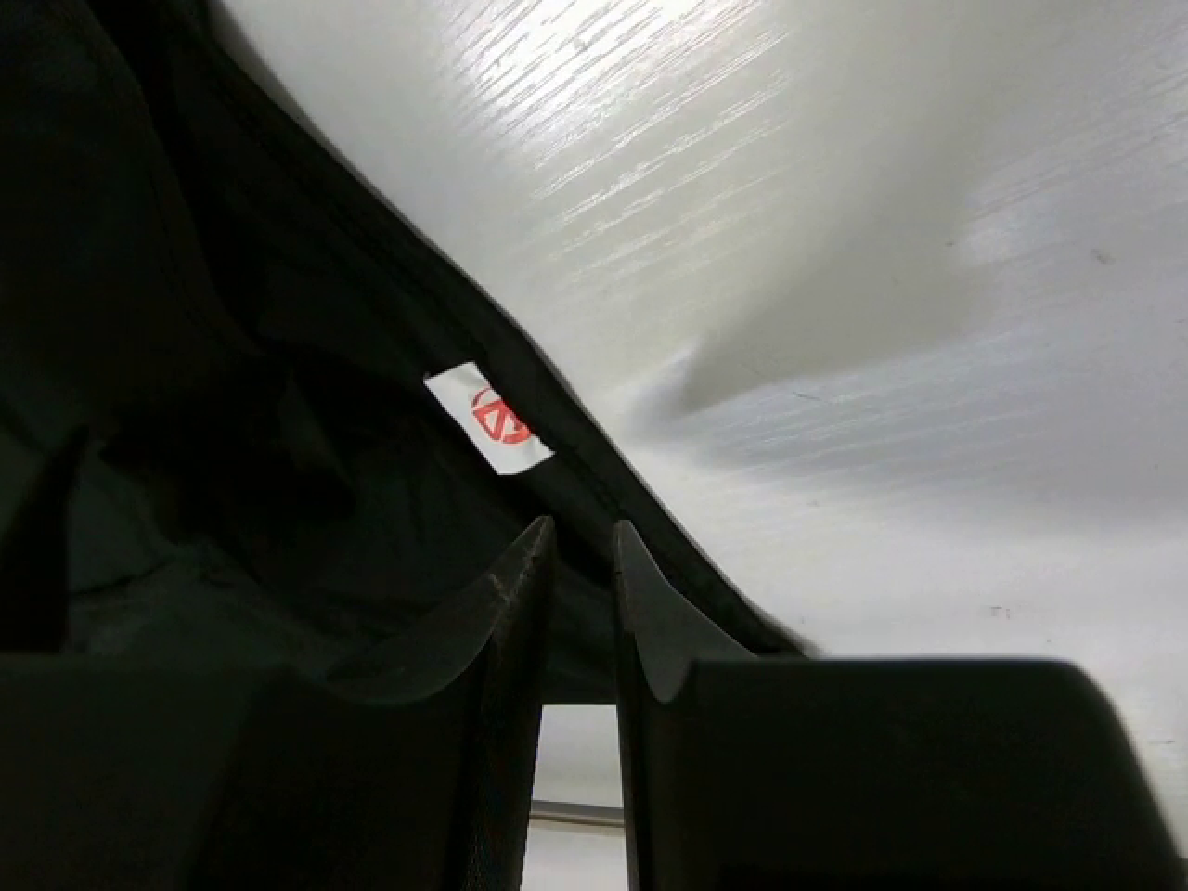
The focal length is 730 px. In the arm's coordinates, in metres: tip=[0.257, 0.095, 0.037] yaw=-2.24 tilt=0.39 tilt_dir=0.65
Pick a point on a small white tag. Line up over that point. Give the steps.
Small white tag: pixel (502, 437)
Spot straight below the gripper: (634, 436)
Error right in the image ≈ -0.032 m
Error up in the image ≈ -0.006 m
Image right, in the arm's axes = (cos(yaw), sin(yaw)) = (cos(-2.24), sin(-2.24)) = (-0.620, -0.784)
Image up, in the arm's axes = (-sin(yaw), cos(yaw)) = (0.784, -0.620)
Move = error right × image right + error up × image up = -0.032 × (-0.620, -0.784) + (-0.006) × (0.784, -0.620) = (0.015, 0.029) m
Goal = tip + move = (0.257, 0.095) + (0.015, 0.029) = (0.272, 0.124) m
Length of the move = √(0.015² + 0.029²) = 0.033 m
Lined up before the move (within 0.02 m)? 0.033 ≥ 0.02, so no
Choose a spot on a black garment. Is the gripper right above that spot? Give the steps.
Black garment: pixel (216, 301)
Spot straight below the gripper: (634, 436)
Error right in the image ≈ -0.108 m
Error up in the image ≈ 0.017 m
Image right, in the arm's axes = (cos(yaw), sin(yaw)) = (cos(-2.24), sin(-2.24)) = (-0.620, -0.784)
Image up, in the arm's axes = (-sin(yaw), cos(yaw)) = (0.784, -0.620)
Move = error right × image right + error up × image up = -0.108 × (-0.620, -0.784) + 0.017 × (0.784, -0.620) = (0.080, 0.074) m
Goal = tip + move = (0.257, 0.095) + (0.080, 0.074) = (0.337, 0.169) m
Length of the move = √(0.080² + 0.074²) = 0.109 m
Lined up (within 0.02 m)? 0.109 ≥ 0.02, so no
